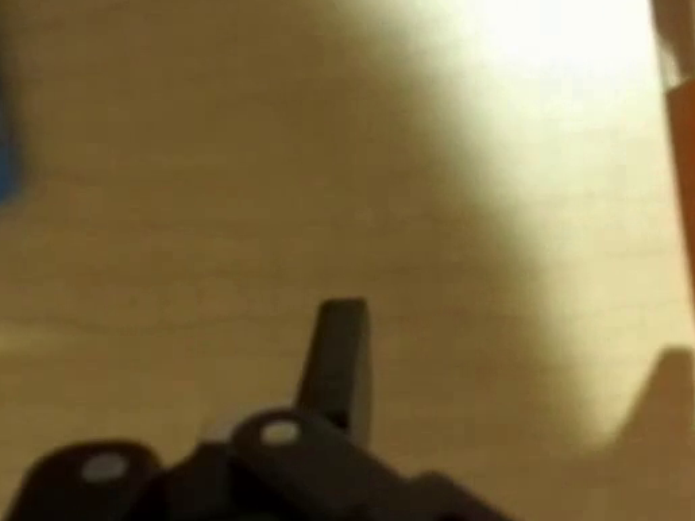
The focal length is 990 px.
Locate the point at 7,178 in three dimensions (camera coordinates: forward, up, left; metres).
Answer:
(0.224, 0.018, 0.073)

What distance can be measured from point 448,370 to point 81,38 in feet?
0.364

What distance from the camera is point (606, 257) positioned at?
22.7 centimetres

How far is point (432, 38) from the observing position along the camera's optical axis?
223 mm

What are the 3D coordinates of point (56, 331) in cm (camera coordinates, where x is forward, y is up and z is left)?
(23.3, -1.6, 6.5)

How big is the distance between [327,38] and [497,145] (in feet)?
0.149

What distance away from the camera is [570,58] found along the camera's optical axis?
22.2 centimetres

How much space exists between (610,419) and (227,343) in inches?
3.62

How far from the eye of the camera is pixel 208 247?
0.230 metres

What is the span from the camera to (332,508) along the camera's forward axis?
0.100 metres

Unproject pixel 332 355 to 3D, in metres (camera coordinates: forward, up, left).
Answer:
(0.138, -0.013, 0.002)

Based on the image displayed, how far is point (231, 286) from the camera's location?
0.231 metres

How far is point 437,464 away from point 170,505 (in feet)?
0.422

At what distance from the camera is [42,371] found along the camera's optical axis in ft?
0.769

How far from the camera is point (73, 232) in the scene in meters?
0.230

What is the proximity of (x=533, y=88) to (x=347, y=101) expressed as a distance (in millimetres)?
43

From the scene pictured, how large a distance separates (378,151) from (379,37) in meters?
0.026

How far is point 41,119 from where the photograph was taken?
0.746 feet
